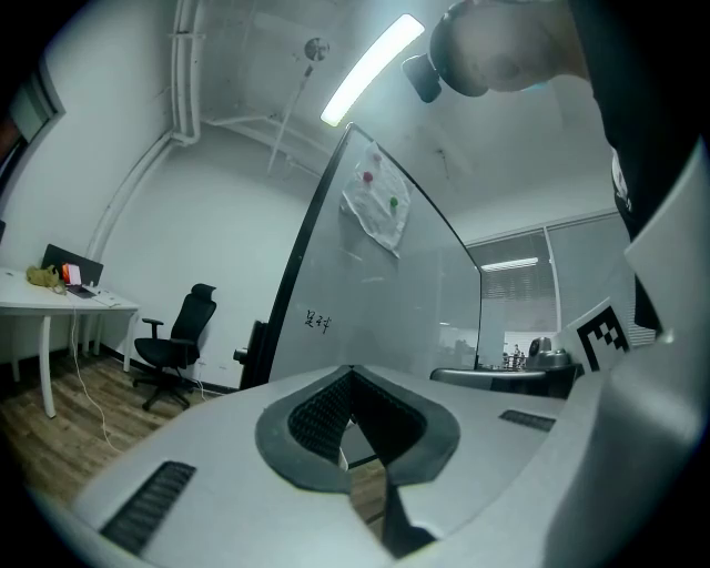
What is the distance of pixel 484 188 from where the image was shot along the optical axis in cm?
188.1

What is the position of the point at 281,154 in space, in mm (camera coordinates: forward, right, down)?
(2074, -1096, -1992)

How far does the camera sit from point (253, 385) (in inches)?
7.77

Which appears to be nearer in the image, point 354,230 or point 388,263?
point 354,230

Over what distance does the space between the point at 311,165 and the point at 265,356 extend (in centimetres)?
276.5

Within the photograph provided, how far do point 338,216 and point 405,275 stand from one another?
235mm

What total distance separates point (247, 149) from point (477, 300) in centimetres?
319.6

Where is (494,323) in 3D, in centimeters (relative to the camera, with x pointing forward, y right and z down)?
(137.4, 142.9, 39.5)

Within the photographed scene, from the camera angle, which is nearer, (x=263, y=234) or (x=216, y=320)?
(x=216, y=320)

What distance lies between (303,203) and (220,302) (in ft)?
5.708

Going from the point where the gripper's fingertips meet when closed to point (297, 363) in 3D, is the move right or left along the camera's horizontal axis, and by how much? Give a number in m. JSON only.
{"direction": "left", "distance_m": 0.097}

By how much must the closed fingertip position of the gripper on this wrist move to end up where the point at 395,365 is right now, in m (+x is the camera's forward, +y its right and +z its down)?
(0.279, 0.099, 0.151)

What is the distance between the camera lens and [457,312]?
26.37 inches

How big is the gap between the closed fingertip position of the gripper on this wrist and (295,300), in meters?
0.180

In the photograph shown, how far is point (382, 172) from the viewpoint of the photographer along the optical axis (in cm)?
42.1

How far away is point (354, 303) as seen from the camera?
0.327 meters

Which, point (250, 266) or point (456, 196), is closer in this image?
point (250, 266)

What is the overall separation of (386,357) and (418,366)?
0.164 metres

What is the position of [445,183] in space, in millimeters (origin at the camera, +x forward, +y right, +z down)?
(2240, 1481, -1615)

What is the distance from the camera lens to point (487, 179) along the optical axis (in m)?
1.792

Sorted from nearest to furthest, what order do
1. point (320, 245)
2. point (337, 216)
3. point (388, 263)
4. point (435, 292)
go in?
point (320, 245), point (337, 216), point (388, 263), point (435, 292)

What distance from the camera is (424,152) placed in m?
1.897

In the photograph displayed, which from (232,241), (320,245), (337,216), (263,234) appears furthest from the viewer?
(263,234)

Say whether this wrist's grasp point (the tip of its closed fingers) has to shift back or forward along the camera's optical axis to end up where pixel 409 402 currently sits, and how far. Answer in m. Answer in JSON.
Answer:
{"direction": "back", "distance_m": 0.052}

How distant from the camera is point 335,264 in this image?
308 millimetres

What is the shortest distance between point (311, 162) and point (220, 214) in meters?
1.474

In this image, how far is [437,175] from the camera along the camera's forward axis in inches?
86.22
